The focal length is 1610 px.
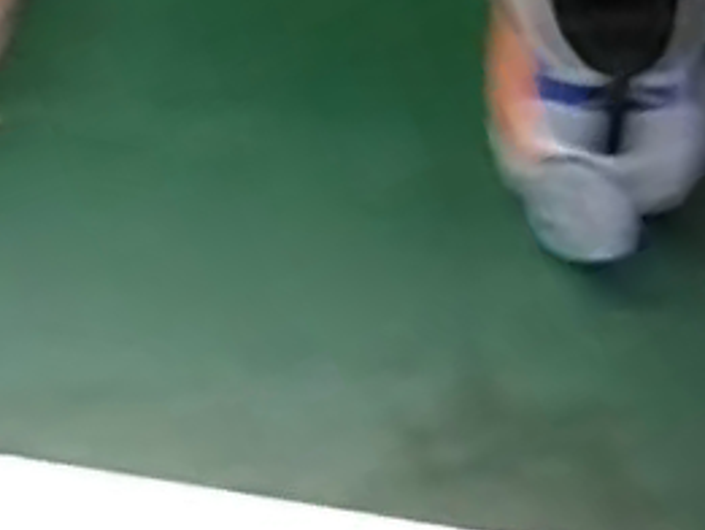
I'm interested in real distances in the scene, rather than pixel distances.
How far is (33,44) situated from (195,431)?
0.233 metres

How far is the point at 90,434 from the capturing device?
0.661 metres

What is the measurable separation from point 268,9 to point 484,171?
0.145 m

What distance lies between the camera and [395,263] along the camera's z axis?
2.247ft

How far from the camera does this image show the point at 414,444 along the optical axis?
0.638 meters

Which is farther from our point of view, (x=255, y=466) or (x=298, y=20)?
(x=298, y=20)

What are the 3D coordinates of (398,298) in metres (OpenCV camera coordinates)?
(0.019, 0.014, 0.676)

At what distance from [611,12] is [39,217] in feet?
0.894

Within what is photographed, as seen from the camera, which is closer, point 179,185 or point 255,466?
point 255,466

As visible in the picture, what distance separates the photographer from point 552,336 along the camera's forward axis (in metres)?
0.650

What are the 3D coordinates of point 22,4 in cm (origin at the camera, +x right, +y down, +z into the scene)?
(-16.1, -12.7, 78.8)

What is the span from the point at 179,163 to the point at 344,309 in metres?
0.115

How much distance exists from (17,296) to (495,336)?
0.210 m

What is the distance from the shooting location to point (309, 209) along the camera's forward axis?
0.710 meters

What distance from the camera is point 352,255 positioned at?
0.691 metres

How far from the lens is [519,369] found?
25.39 inches

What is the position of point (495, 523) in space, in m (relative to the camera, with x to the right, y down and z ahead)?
(0.055, 0.098, 0.620)

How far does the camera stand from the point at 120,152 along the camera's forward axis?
0.744 metres

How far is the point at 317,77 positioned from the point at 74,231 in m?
0.132

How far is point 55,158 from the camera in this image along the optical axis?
0.746 metres

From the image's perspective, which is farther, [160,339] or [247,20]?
[247,20]
